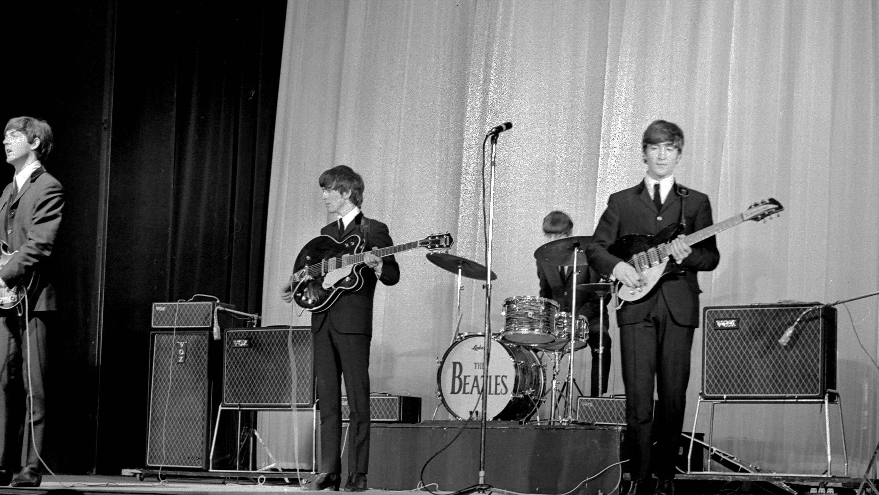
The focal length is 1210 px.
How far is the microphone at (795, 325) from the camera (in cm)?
617.2
